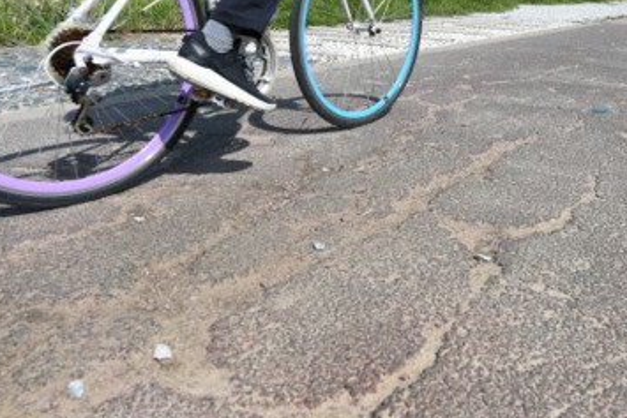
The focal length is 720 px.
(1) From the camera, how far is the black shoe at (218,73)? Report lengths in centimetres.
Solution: roughly 152.8 cm
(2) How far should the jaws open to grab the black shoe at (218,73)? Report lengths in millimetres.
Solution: roughly 114 mm
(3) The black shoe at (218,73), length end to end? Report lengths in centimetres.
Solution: roughly 23.0 cm
